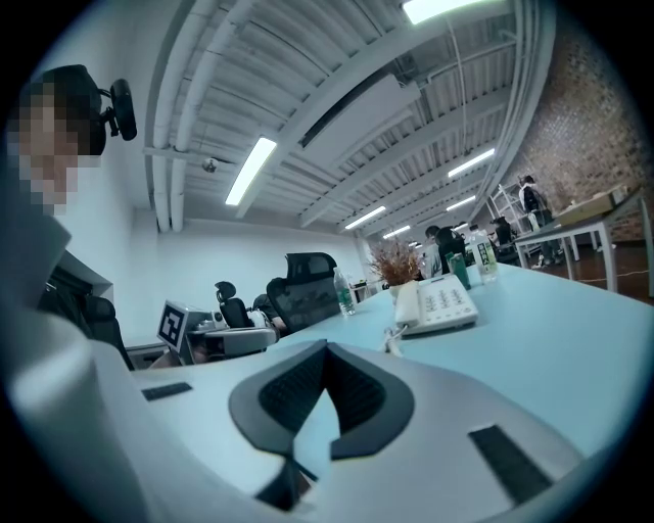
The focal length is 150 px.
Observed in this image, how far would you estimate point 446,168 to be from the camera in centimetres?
288.7

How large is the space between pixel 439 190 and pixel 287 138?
466.5 centimetres

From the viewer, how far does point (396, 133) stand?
2.007m

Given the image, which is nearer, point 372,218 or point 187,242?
point 187,242

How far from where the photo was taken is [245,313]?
1121 millimetres

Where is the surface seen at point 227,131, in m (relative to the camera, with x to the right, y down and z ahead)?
(-1.239, -1.590, 1.367)

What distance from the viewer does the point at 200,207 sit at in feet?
7.326

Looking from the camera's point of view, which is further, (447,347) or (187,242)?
(187,242)

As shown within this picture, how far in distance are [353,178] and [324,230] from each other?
1800 millimetres

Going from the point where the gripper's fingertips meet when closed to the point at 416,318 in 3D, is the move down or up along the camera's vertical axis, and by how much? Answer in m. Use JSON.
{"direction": "down", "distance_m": 0.066}

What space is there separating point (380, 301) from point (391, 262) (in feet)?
1.142

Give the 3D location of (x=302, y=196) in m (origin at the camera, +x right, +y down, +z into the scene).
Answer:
(-0.539, -1.370, 3.168)

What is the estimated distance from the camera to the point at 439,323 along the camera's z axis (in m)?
0.243

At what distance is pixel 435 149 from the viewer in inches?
95.39

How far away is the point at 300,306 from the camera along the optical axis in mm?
724

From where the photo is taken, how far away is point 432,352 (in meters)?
0.200

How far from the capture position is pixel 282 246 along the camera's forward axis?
326.3 cm

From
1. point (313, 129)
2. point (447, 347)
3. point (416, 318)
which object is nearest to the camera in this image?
point (447, 347)

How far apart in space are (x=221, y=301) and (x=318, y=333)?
1095 mm

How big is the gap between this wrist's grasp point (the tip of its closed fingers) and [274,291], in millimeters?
619

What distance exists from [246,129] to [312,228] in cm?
278.9

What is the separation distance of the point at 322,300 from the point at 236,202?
78.07 inches

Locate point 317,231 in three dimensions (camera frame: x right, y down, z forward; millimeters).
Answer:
(-291, -782, 4145)

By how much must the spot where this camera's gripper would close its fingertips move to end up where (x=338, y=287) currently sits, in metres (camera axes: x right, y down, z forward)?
(0.058, 0.078, 0.618)

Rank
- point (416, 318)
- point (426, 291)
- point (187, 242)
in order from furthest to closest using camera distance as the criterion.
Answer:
point (187, 242) → point (426, 291) → point (416, 318)

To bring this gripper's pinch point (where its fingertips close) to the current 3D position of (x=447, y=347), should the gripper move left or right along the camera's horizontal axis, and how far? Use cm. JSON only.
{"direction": "right", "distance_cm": 20.0}

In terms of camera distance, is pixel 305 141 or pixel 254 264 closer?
pixel 305 141
